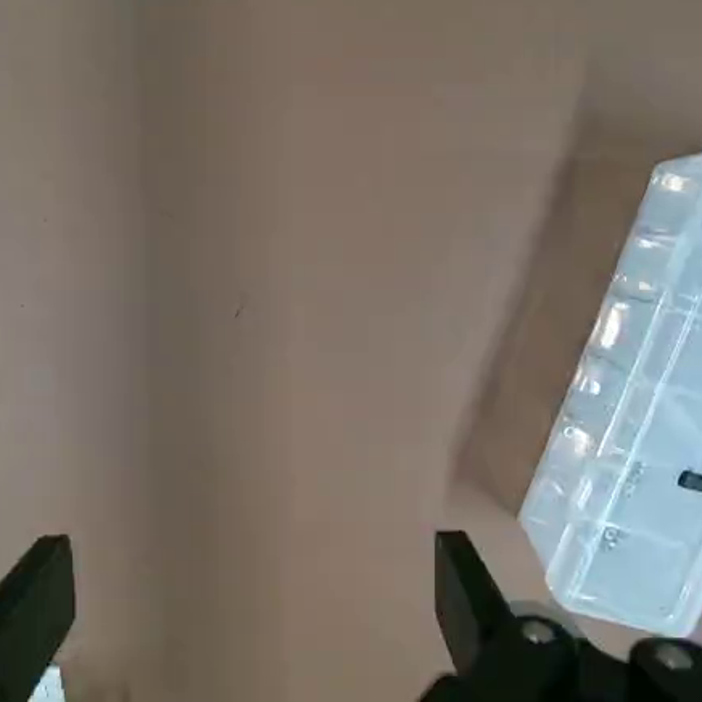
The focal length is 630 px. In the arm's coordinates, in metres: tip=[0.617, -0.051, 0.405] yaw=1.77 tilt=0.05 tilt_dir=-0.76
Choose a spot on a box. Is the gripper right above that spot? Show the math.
Box: pixel (672, 469)
Where the gripper would land: (304, 314)
Gap right in the image ≈ 0.277 m
Gap up in the image ≈ -0.107 m
Image right, in the arm's axes = (cos(yaw), sin(yaw)) = (cos(1.77), sin(1.77)) = (-0.198, 0.980)
Image up, in the arm's axes = (-sin(yaw), cos(yaw)) = (-0.980, -0.198)
Move = gap right · image right + gap up · image up = 0.277 · (-0.198, 0.980) + (-0.107) · (-0.980, -0.198) = (0.050, 0.293) m
New position = tip + move = (0.617, -0.051) + (0.050, 0.293) = (0.667, 0.242) m
Distance to move = √(0.050² + 0.293²) = 0.297 m
Lined up (within 0.02 m)? 0.297 ≥ 0.02, so no
